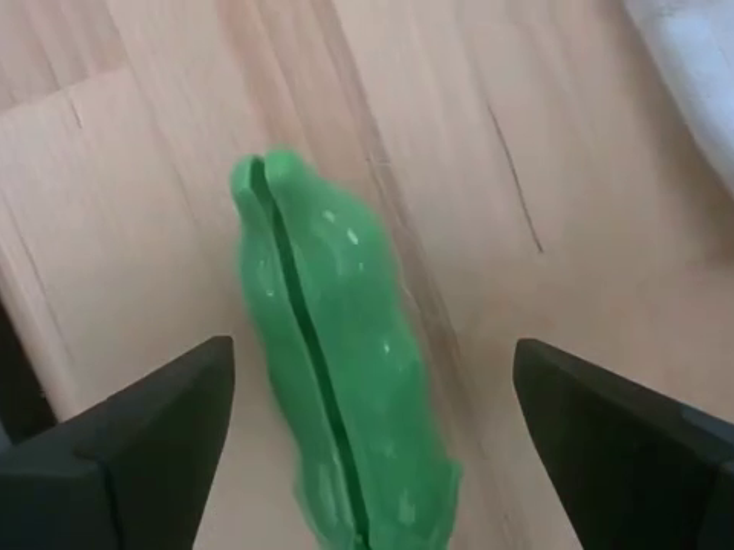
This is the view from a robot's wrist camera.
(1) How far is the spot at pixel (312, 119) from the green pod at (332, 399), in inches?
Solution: 2.4
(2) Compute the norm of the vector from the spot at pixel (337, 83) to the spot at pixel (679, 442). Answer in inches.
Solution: 3.6
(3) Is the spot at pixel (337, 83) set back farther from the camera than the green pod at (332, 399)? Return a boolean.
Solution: true
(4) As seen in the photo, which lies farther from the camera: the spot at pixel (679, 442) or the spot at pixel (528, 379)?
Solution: spot at pixel (528, 379)
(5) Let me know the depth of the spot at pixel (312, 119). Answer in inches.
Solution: 4.4
